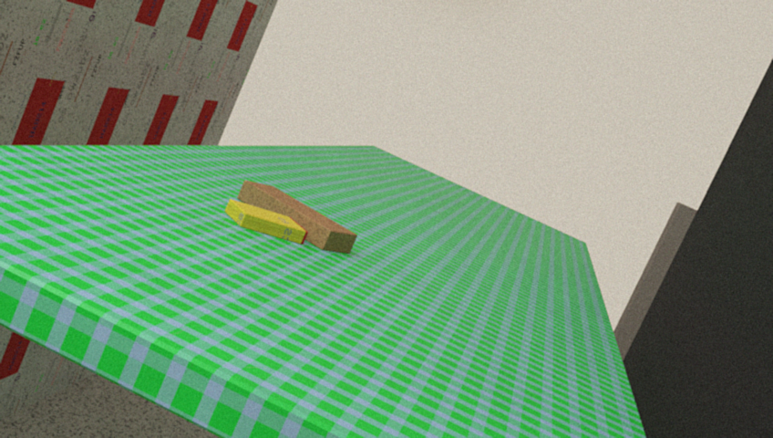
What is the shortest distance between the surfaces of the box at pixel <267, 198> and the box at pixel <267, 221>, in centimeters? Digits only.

0.6

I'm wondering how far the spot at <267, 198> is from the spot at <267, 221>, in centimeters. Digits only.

8.0

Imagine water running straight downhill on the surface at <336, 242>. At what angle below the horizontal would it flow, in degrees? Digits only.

90

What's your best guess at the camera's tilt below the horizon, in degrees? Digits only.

8

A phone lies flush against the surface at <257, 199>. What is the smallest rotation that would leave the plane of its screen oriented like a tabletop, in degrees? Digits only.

90

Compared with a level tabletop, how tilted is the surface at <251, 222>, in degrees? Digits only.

90

